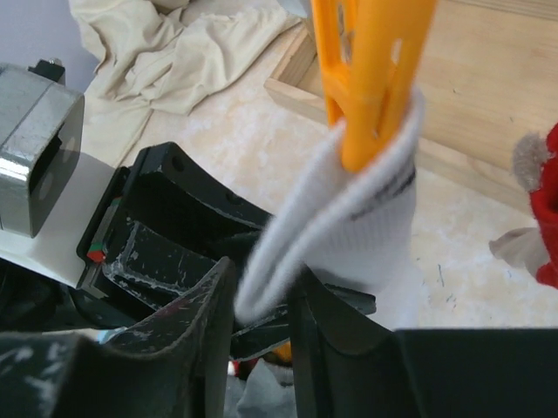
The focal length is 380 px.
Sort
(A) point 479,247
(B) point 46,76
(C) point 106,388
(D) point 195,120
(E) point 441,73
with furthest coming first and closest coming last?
1. (D) point 195,120
2. (E) point 441,73
3. (A) point 479,247
4. (B) point 46,76
5. (C) point 106,388

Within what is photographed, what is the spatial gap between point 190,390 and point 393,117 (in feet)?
0.26

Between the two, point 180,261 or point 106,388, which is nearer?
point 106,388

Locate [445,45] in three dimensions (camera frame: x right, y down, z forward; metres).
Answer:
(0.214, -0.211, 0.487)

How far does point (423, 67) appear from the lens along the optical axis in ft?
1.61

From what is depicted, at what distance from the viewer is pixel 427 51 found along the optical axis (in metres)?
0.49

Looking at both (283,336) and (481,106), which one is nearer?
(283,336)

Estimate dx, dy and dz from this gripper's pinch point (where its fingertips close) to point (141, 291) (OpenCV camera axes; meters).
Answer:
(-0.049, 0.012, 0.002)

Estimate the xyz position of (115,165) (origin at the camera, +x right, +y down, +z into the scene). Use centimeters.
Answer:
(-29.1, -7.9, 66.5)

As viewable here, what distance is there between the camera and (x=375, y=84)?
0.09 metres

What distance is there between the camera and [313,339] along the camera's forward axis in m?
0.08

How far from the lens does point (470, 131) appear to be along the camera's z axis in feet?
1.46

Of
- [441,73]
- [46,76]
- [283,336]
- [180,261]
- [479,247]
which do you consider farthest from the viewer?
[441,73]

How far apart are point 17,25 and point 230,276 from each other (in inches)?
31.57

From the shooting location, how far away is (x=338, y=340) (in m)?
0.07

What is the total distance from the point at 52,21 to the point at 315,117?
1.910ft

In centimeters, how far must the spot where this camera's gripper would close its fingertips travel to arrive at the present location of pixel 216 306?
5.1

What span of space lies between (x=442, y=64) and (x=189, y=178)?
0.43 meters

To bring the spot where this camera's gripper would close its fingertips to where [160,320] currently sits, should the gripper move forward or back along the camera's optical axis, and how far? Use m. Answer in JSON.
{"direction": "back", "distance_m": 0.066}

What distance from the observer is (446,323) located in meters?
0.41

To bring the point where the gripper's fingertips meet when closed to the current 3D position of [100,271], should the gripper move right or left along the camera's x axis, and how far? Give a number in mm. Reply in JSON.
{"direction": "left", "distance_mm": 64}

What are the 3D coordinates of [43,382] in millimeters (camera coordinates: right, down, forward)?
(-19, 14, 30)

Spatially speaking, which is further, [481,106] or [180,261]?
[481,106]

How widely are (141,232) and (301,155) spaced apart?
1.328 feet

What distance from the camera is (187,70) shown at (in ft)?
2.04

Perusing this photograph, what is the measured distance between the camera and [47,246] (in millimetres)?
144

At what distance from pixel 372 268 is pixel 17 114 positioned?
0.14 meters
